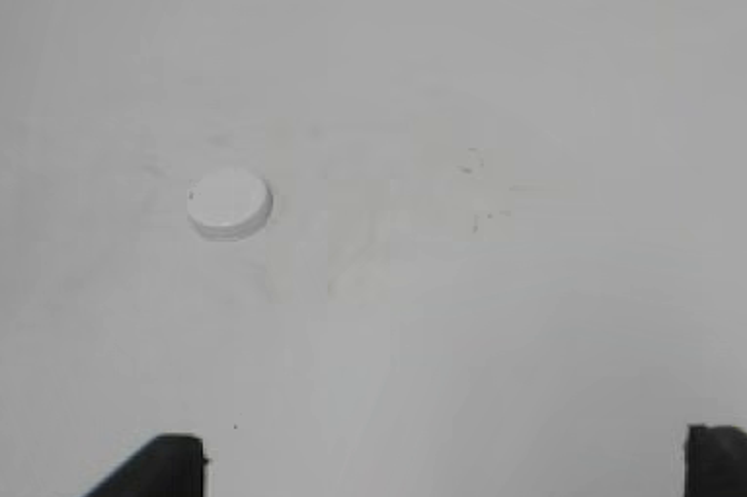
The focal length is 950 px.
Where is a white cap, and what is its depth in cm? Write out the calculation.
Position in the image: (229, 203)
Endpoints: (188, 203), (272, 203)
Apparent size = 272 - 188 = 84 px
Real size ~ 3.9 cm
Distance = focal length * real size / apparent size = 950 * 3.9 / 84 = 44.1 cm
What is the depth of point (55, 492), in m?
0.371
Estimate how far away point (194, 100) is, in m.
0.503
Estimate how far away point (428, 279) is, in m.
0.429
